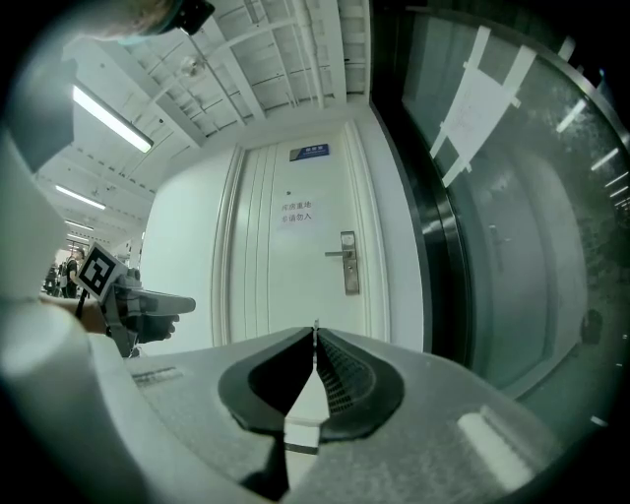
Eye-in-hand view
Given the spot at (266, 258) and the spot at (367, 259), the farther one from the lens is the spot at (266, 258).
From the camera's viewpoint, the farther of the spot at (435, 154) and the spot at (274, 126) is the spot at (274, 126).
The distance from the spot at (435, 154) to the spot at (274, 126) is 52 inches.
